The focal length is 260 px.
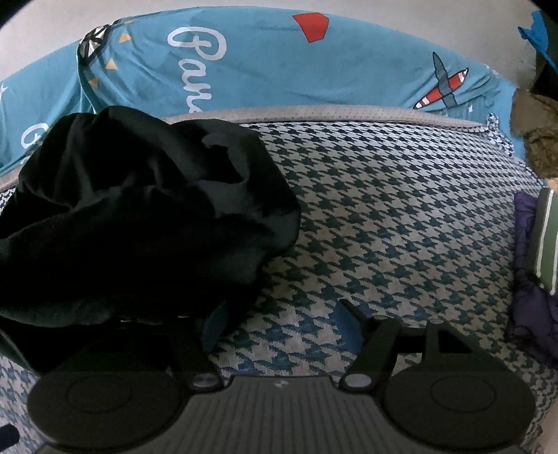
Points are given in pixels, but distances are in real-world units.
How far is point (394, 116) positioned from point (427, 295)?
0.334m

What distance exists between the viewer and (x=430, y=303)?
202mm

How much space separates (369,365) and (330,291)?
14.5 centimetres

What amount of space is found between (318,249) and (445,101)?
0.478 metres

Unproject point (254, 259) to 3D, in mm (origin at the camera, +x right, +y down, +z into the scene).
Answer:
(-15, 10, 148)

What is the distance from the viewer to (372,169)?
297 millimetres

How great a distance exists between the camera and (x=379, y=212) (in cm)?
25.8

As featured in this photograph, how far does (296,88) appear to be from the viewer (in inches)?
13.64

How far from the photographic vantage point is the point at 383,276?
0.217 metres

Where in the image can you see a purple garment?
[530,279]

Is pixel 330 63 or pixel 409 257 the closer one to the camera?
pixel 409 257

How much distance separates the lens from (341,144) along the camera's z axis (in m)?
0.319

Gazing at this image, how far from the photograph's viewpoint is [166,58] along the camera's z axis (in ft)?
0.879

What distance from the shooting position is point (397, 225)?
0.823 feet

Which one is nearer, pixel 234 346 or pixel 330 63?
pixel 234 346

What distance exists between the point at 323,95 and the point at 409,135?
0.154m

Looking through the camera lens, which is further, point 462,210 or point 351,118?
point 351,118

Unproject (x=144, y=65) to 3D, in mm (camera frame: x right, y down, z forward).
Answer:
(-189, -246, 262)
